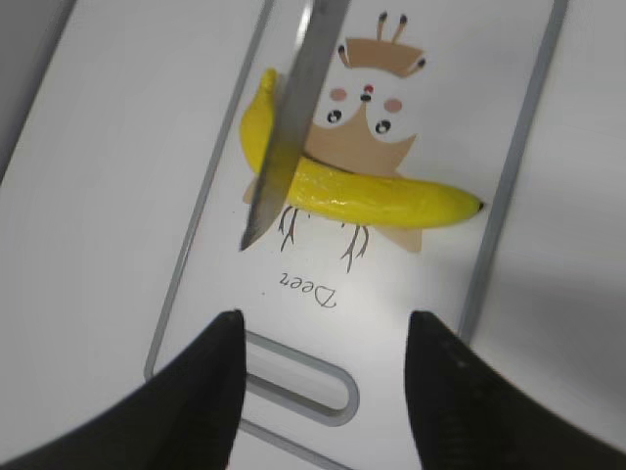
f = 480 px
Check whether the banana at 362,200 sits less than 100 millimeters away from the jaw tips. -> No
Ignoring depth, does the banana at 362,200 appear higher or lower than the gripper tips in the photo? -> Higher
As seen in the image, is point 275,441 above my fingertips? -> No
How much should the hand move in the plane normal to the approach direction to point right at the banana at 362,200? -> Right 27 millimeters, then down 25 millimeters
